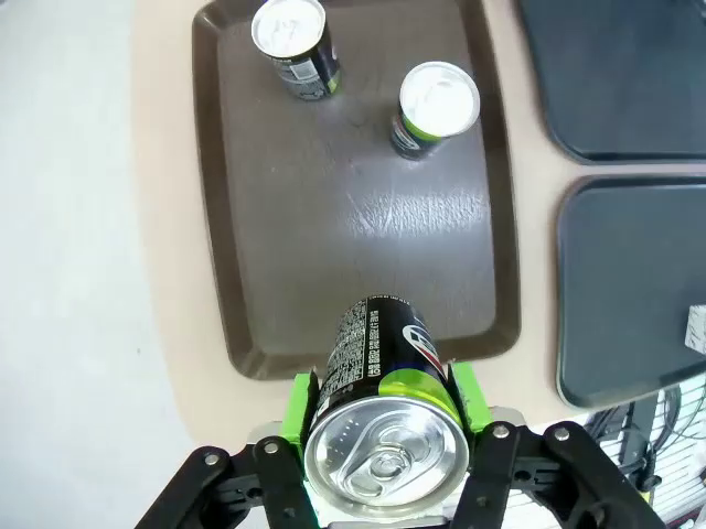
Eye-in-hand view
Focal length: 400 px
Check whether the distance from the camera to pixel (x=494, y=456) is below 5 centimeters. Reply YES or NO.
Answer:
NO
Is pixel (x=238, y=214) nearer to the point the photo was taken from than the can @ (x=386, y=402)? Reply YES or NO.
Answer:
NO
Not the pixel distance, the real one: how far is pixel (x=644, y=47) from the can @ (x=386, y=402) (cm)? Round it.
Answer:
50
